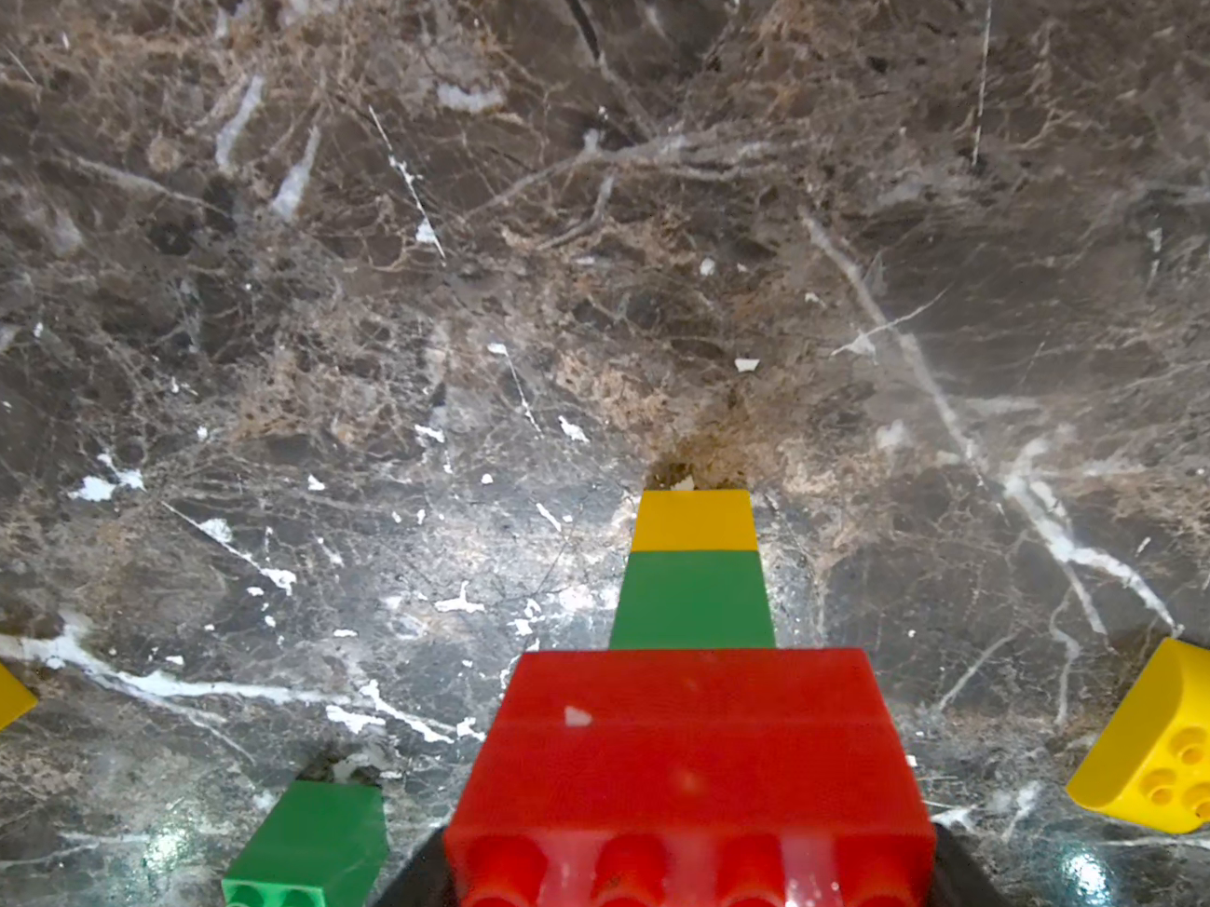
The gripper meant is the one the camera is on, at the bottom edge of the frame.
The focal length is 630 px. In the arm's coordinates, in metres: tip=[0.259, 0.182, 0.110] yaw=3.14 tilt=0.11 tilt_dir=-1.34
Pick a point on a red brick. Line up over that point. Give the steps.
Red brick: pixel (687, 751)
Spot straight below the gripper: (697, 859)
Gap right in the image ≈ -0.002 m
Gap up in the image ≈ 0.016 m
Image right, in the arm's axes = (cos(yaw), sin(yaw)) = (cos(3.14), sin(3.14)) = (-1.000, 0.002)
Image up, in the arm's axes = (-sin(yaw), cos(yaw)) = (-0.002, -1.000)
Move = gap right × image right + gap up × image up = -0.002 × (-1.000, 0.002) + 0.016 × (-0.002, -1.000) = (0.002, -0.016) m
New position = tip + move = (0.259, 0.182) + (0.002, -0.016) = (0.261, 0.166) m
Distance to move = √(0.002² + (-0.016)²) = 0.016 m
Already lined up (within 0.02 m)? 0.016 < 0.02, so yes
